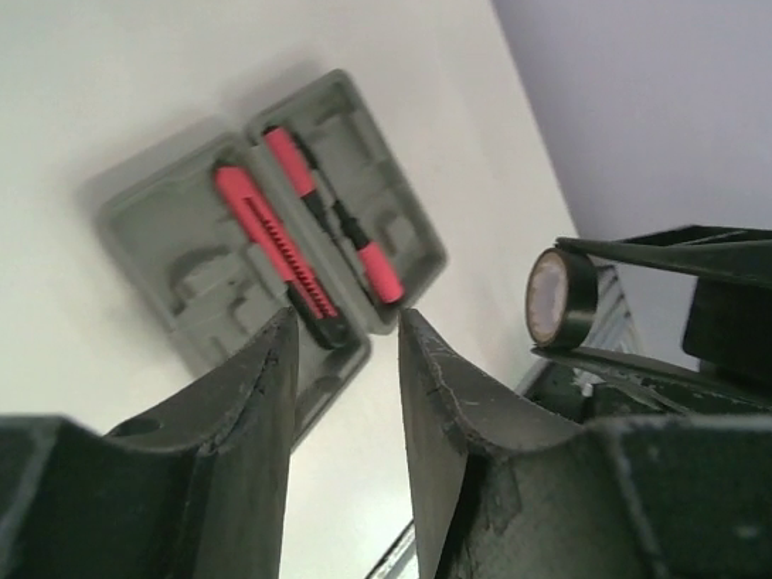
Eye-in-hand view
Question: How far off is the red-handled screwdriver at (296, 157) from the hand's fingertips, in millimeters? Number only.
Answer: 279

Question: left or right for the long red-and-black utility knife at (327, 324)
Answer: left

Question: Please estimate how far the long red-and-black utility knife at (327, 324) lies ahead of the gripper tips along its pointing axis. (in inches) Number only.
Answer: 5.6

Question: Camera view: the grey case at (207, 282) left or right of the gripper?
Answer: left

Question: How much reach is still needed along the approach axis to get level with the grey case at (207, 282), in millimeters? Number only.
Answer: 131

